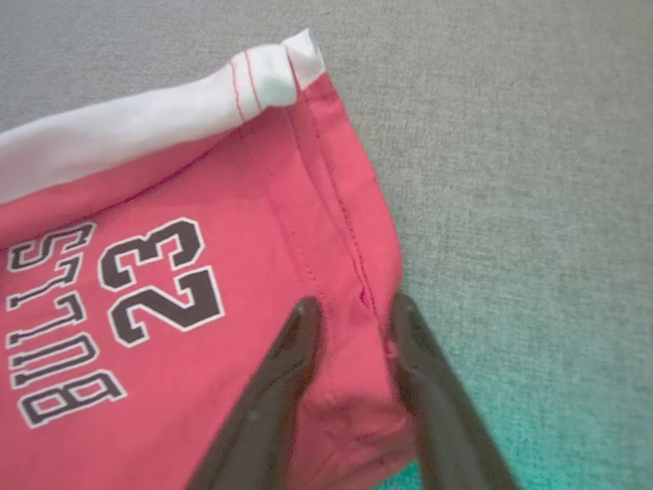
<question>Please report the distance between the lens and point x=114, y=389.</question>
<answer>around 10.0 centimetres</answer>
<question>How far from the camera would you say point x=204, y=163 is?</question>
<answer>around 13.1 centimetres</answer>
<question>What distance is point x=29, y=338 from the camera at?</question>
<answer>around 11.0 centimetres</answer>
